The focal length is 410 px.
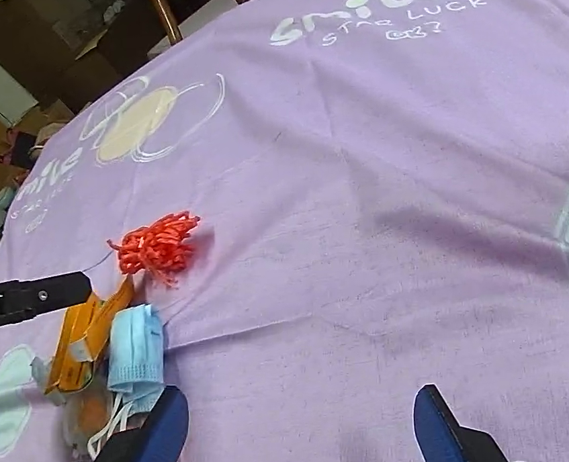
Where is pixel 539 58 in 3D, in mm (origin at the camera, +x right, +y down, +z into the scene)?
(203, -150, 273)

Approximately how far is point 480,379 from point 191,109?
44.4cm

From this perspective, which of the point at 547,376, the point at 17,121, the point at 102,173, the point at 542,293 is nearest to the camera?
the point at 547,376

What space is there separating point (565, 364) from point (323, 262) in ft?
0.504

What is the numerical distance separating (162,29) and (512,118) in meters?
3.070

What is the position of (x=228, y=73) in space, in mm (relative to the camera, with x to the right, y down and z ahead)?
(-72, -204, 504)

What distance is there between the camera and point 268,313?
9.99 inches

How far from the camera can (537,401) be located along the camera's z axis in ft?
0.497

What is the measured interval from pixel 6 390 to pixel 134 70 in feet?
7.556

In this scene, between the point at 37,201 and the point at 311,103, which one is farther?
the point at 37,201

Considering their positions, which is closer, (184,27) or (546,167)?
(546,167)

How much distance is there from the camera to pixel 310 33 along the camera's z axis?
0.466 meters

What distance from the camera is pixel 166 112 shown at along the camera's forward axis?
53.2cm

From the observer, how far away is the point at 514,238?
196 millimetres

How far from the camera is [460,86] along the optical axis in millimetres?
291

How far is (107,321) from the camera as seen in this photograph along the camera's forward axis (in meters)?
0.272

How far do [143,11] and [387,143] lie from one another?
2.997 m

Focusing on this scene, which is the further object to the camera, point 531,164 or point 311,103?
point 311,103

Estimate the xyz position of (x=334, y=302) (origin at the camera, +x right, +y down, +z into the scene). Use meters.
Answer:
(0.029, 0.041, 0.236)

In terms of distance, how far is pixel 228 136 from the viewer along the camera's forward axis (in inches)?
15.97

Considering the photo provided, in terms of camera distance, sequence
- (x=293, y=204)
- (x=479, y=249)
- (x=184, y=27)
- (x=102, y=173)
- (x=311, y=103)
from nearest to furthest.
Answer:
(x=479, y=249)
(x=293, y=204)
(x=311, y=103)
(x=102, y=173)
(x=184, y=27)

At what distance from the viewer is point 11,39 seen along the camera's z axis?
1.818 meters

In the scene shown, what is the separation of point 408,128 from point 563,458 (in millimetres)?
233
